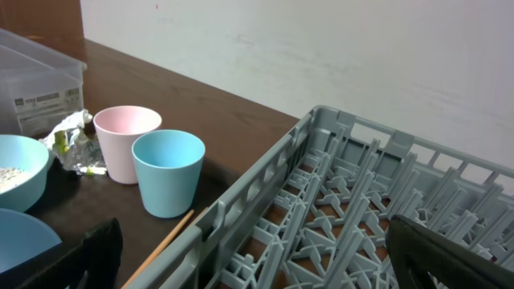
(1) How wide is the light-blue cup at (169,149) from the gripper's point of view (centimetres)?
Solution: about 6.3 centimetres
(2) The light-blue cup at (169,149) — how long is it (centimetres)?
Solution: about 10.1 centimetres
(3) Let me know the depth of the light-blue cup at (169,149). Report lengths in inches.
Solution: about 12.5 inches
